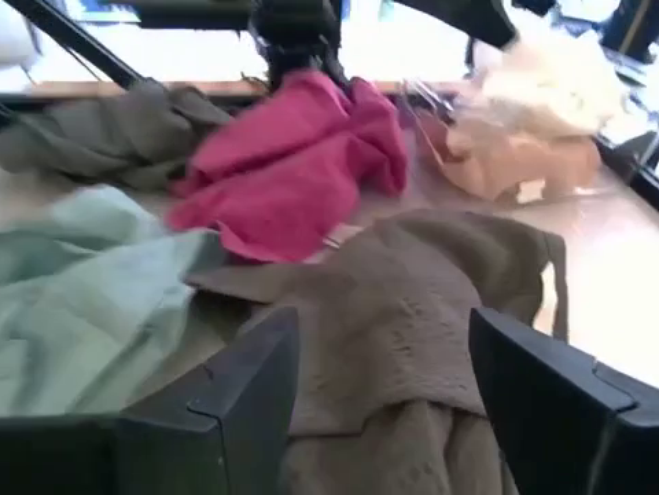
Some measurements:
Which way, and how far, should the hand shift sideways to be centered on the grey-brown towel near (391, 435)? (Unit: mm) 10 millimeters right
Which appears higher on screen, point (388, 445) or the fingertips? the fingertips
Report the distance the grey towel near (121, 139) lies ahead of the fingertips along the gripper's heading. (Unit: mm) around 306 millimeters
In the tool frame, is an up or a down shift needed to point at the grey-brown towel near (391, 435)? down
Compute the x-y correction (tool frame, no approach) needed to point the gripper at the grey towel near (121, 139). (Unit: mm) 212 millimeters left, 8 millimeters up
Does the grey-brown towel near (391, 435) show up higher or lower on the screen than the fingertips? lower
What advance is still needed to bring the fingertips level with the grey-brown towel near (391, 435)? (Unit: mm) around 62 millimeters
